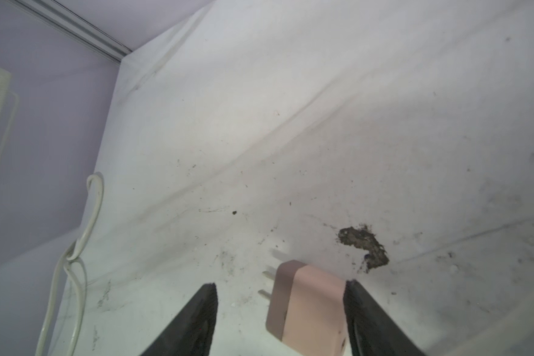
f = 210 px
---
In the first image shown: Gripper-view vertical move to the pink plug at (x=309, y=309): Down.
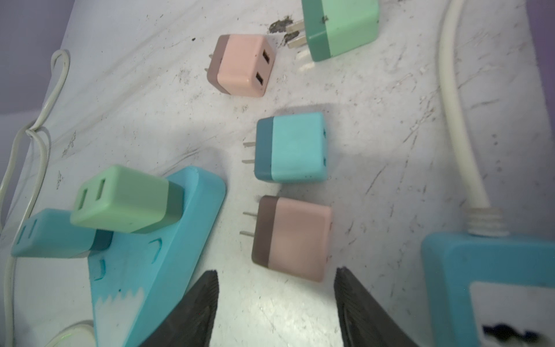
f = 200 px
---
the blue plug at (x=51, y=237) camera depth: 13 cm.
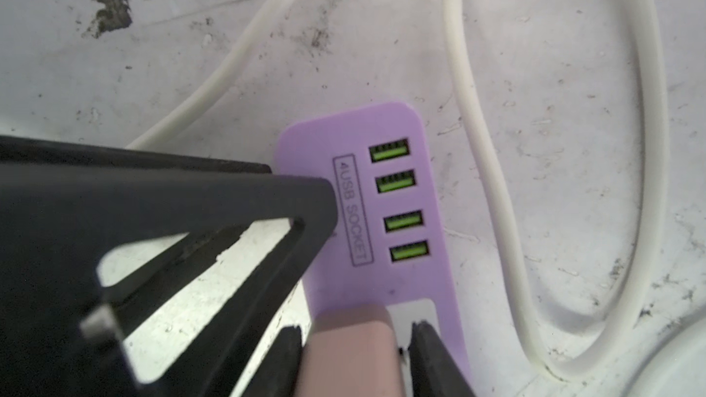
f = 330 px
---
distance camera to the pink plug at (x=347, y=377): 7 cm.
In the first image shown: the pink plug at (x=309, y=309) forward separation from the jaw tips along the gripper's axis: 1 cm.
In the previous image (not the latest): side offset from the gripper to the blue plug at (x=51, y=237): 15 cm to the left.
